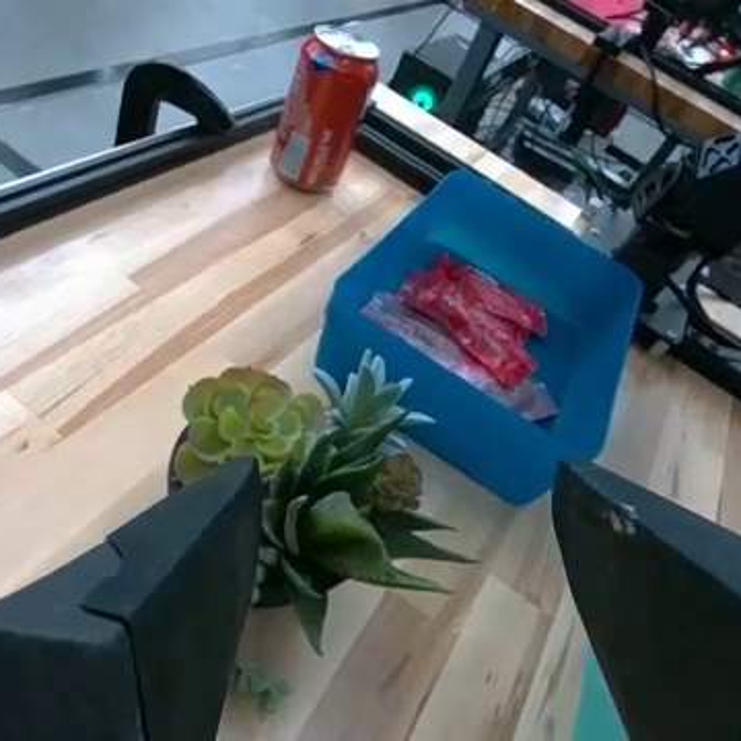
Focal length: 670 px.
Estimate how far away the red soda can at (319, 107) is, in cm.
54.7
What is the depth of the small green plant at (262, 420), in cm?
29.6
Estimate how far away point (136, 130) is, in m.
0.589
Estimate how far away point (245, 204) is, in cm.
54.2
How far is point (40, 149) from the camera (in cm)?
193.7
